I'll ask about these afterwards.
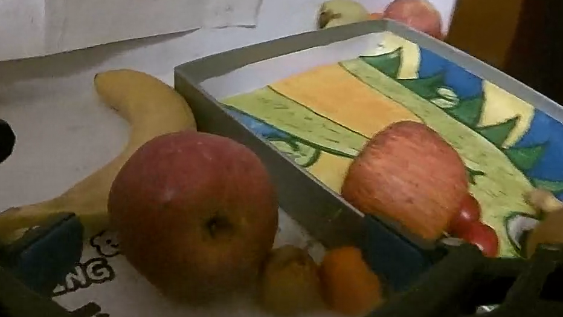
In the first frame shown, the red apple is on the left.
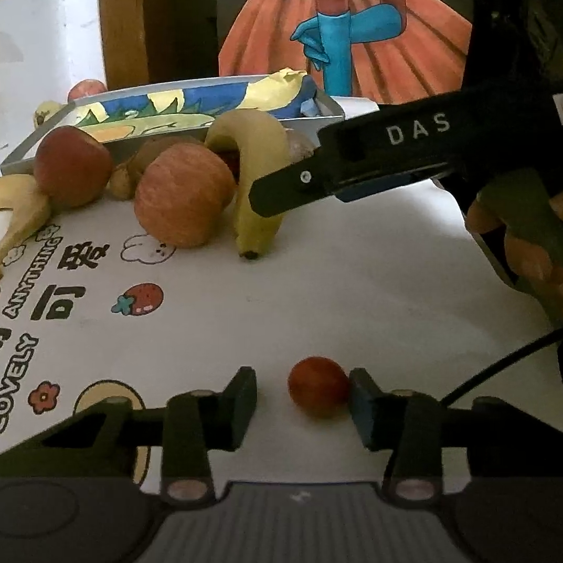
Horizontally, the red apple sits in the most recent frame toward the left.
